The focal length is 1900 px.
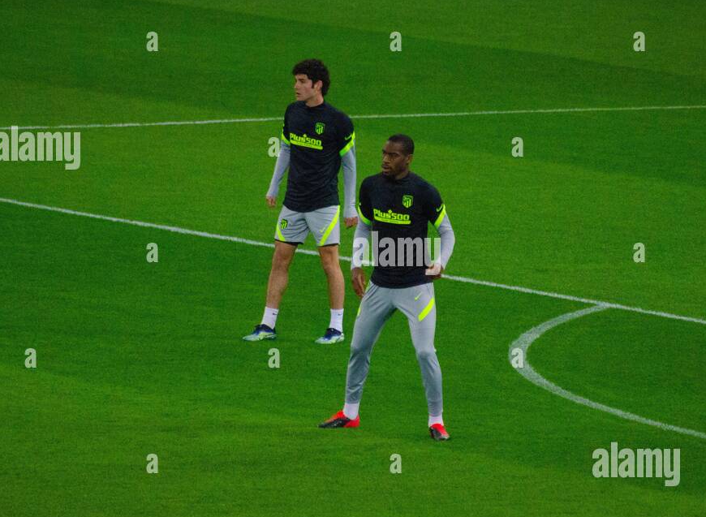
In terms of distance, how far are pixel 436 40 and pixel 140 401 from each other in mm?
17900

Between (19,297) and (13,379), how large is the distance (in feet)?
8.55

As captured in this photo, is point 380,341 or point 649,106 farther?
point 649,106

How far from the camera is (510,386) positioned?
15045mm

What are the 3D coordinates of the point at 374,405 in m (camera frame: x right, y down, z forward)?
(0.16, 1.13, 14.51)

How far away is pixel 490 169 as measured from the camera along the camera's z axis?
923 inches

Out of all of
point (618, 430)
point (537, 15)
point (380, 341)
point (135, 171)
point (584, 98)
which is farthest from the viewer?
point (537, 15)

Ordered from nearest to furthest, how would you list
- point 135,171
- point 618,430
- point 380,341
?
1. point 618,430
2. point 380,341
3. point 135,171

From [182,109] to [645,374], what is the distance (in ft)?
41.1

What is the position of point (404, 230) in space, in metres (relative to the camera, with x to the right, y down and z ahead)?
(0.36, -0.19, 13.36)

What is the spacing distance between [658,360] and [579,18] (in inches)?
727

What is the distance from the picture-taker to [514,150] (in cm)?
2441

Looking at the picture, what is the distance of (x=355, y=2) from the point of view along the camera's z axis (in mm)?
34564

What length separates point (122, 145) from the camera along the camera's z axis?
80.2ft

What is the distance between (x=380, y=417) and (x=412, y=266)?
1449mm

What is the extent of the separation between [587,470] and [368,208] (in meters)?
2.42

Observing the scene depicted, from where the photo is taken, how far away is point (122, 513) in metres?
12.2

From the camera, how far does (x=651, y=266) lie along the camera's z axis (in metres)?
19.1

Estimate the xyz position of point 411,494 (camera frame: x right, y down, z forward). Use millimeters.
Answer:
(389, 1563, 12516)

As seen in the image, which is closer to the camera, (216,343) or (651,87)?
(216,343)

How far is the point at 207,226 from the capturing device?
20.6 metres

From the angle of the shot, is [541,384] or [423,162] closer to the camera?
[541,384]

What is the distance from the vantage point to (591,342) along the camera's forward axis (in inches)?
640
